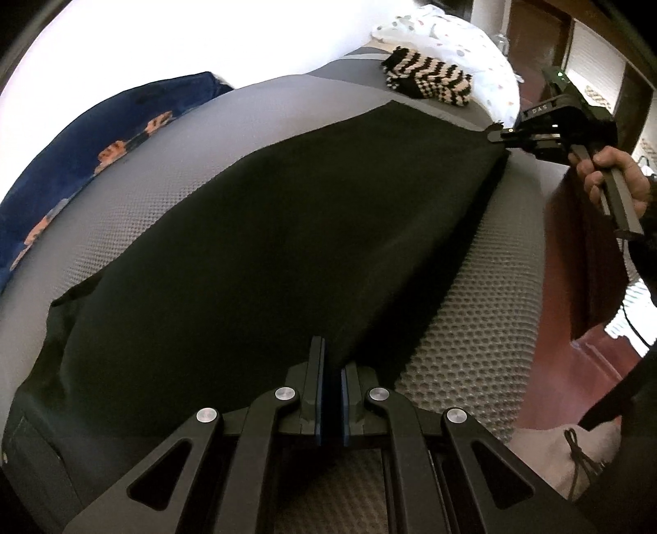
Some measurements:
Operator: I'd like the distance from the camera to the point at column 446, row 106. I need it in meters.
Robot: 0.487 m
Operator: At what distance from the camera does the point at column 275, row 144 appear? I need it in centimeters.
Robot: 23.0 cm
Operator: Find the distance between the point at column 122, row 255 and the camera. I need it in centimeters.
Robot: 15.6 cm
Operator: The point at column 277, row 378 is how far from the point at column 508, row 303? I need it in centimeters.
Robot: 15.6 cm
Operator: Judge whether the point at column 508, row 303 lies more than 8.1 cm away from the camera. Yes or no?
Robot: yes
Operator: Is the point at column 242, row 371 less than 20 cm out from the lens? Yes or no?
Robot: yes
